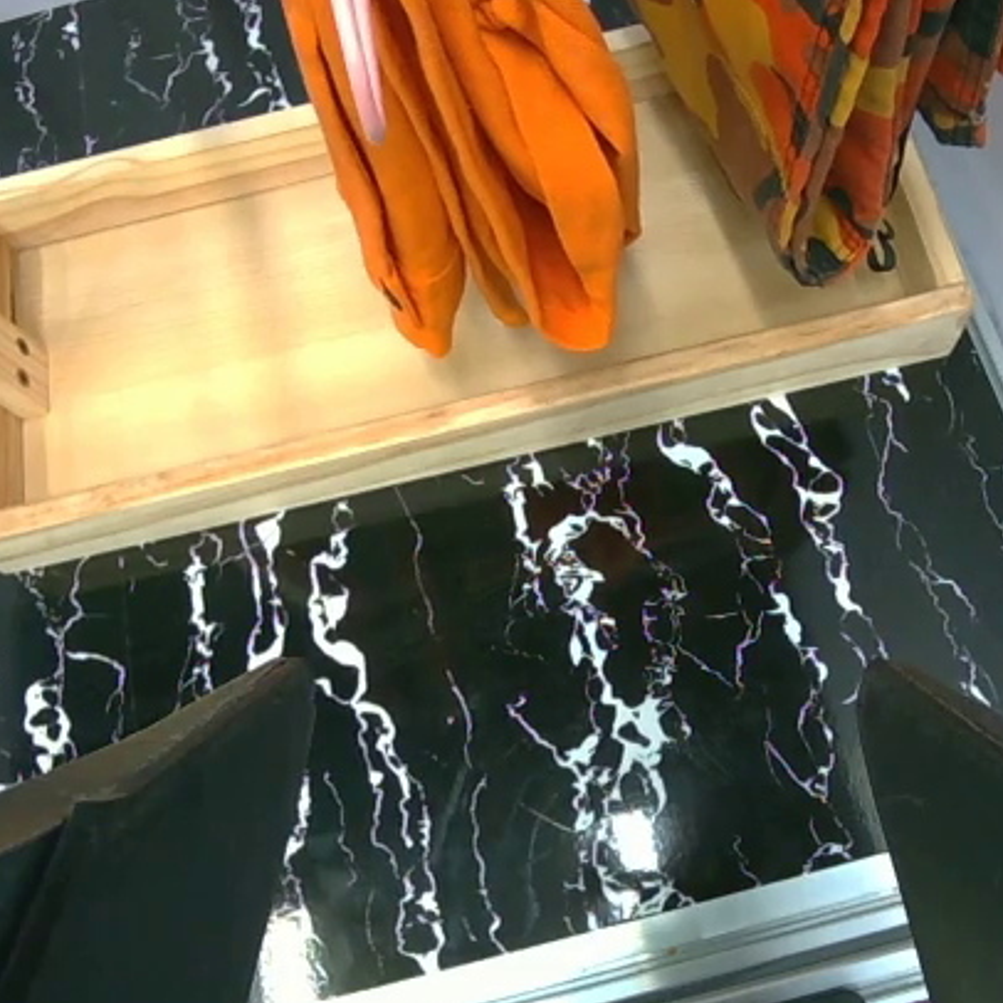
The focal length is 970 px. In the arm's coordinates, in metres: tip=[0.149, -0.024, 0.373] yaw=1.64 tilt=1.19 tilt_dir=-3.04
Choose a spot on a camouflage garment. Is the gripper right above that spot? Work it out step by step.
Camouflage garment: pixel (806, 58)
Where the gripper would land: (656, 818)
Offset right in the picture ~ 0.067 m
Offset up in the picture ~ 0.246 m
Picture right, in the arm's axes = (cos(yaw), sin(yaw)) = (cos(1.64), sin(1.64)) = (-0.069, 0.998)
Picture up, in the arm's axes = (-sin(yaw), cos(yaw)) = (-0.998, -0.069)
Move = offset right * picture right + offset up * picture up = 0.067 * (-0.069, 0.998) + 0.246 * (-0.998, -0.069) = (-0.250, 0.050) m
Goal = tip + move = (0.149, -0.024) + (-0.250, 0.050) = (-0.101, 0.026) m
Length of the move = sqrt((-0.250)**2 + 0.050**2) = 0.255 m
Lined up (within 0.02 m)? 0.255 >= 0.02, so no
